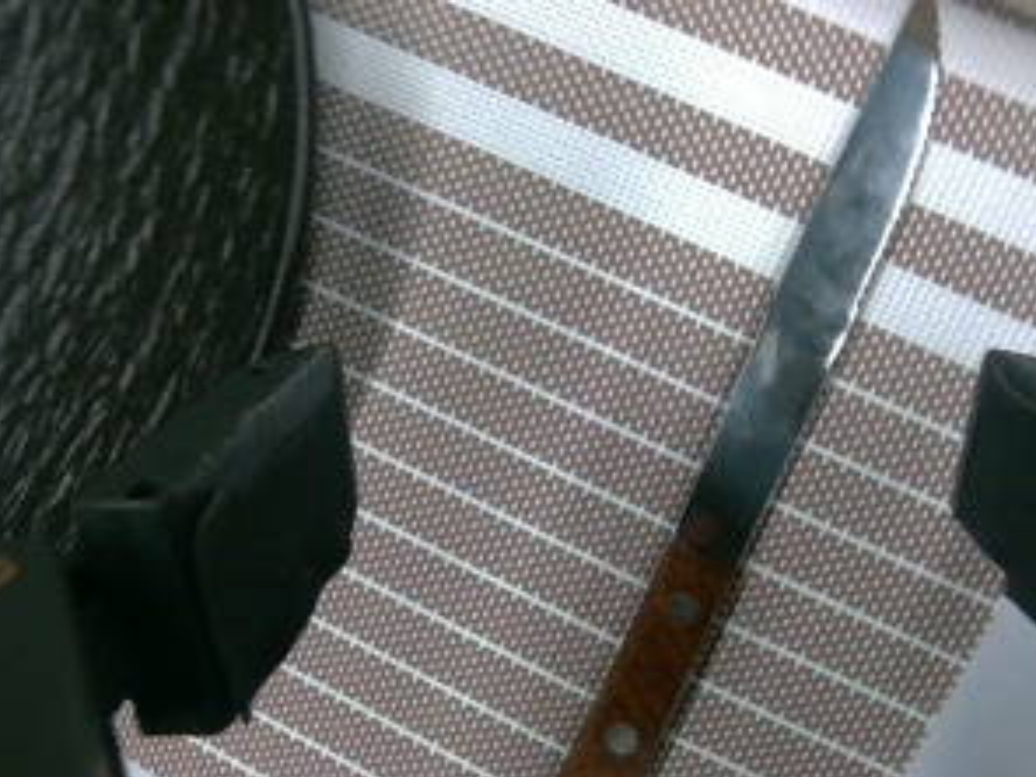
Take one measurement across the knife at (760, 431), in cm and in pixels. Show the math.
Physical size ≈ 1.4 cm
Edge pixels: (726, 416), (797, 447)
Apparent size = √((797 - 726)² + (447 - 416)²) = 77 px
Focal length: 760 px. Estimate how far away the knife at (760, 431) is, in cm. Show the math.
Depth = focal length × physical size / apparent size = 760 × 1.4 / 77 = 13.8 cm
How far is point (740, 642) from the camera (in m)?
0.147
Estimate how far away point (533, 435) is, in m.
0.149
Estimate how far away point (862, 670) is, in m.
0.145
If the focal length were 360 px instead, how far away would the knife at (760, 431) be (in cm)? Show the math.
Depth = focal length × physical size / apparent size = 360 × 1.4 / 77 = 6.5 cm
